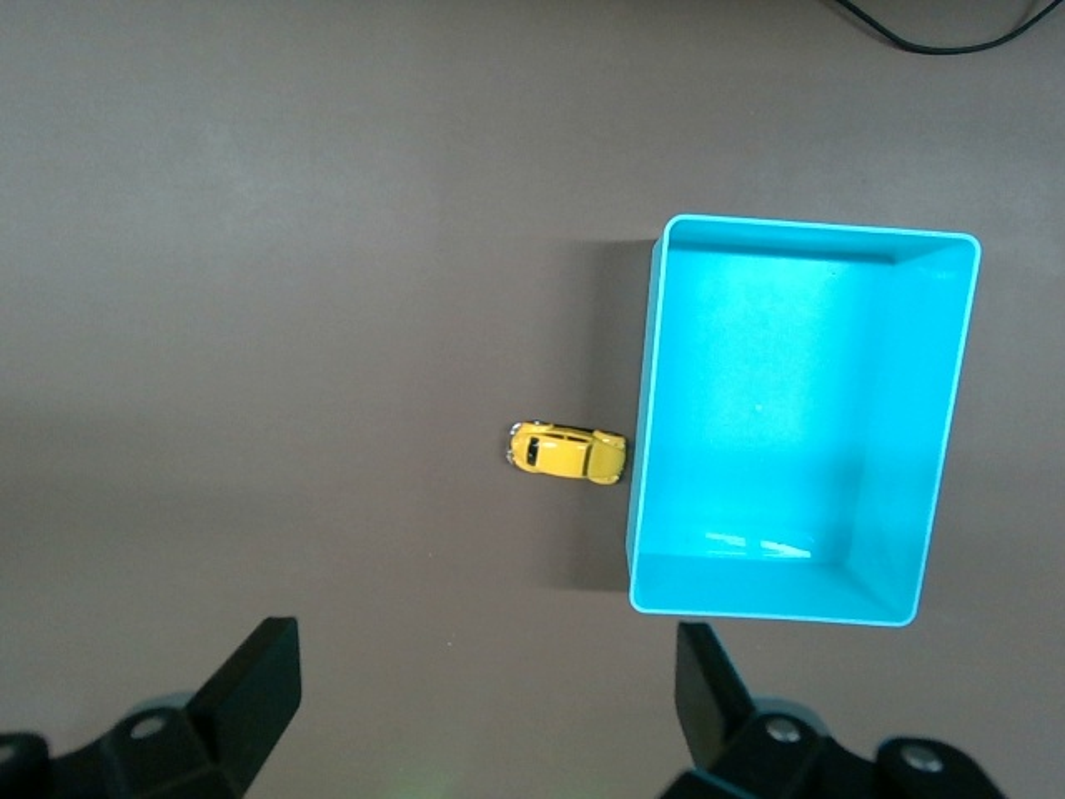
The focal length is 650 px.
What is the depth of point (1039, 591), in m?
0.64
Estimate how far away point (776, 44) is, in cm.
55.6
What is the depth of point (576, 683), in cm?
66.3
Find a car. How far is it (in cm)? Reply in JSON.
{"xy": [566, 455], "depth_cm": 58.4}
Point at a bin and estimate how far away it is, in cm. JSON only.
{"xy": [799, 401], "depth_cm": 61.3}
